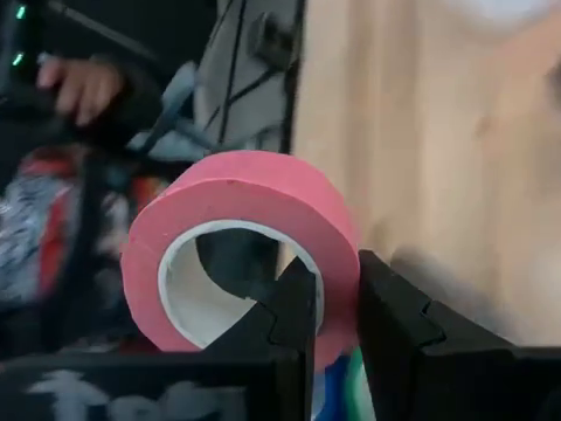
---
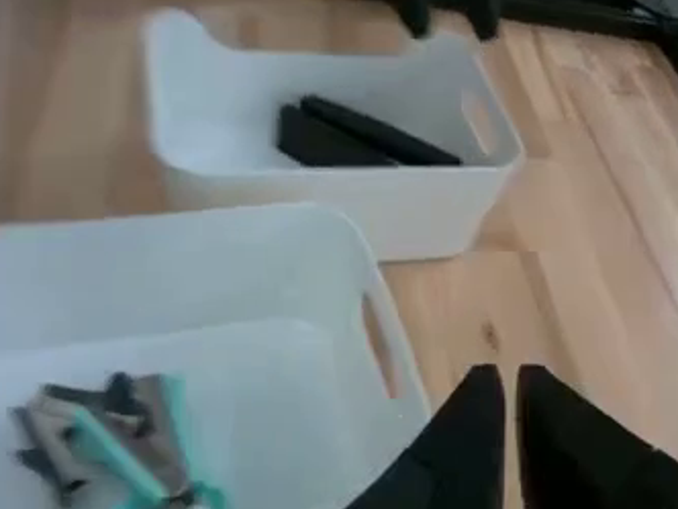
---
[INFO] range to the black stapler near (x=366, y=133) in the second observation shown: 16.7 inches.
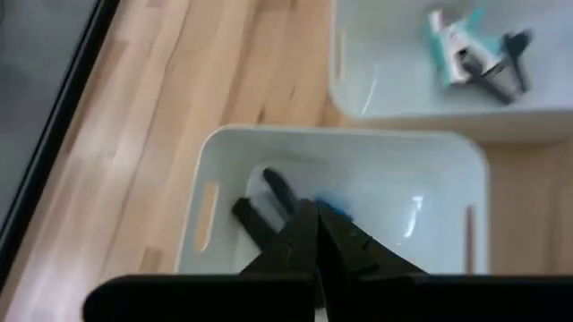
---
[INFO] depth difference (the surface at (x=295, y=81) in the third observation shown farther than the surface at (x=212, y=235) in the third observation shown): 3.5 inches.
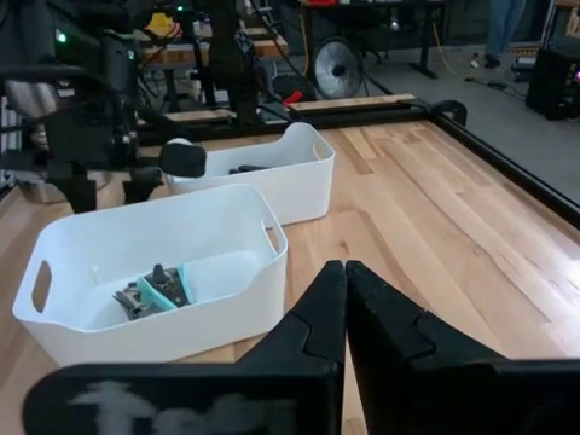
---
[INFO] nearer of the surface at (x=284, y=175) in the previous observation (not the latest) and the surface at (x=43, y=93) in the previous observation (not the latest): The surface at (x=284, y=175) in the previous observation (not the latest).
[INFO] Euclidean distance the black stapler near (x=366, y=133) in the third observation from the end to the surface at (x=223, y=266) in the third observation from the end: 5.8 inches.
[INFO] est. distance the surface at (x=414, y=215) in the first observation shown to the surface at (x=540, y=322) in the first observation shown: 3.7 inches.
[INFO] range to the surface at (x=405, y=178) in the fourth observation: 22.5 inches.
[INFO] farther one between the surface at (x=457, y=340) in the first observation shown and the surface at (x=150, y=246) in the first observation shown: The surface at (x=150, y=246) in the first observation shown.
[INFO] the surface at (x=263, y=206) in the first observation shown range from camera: 3.5 inches.
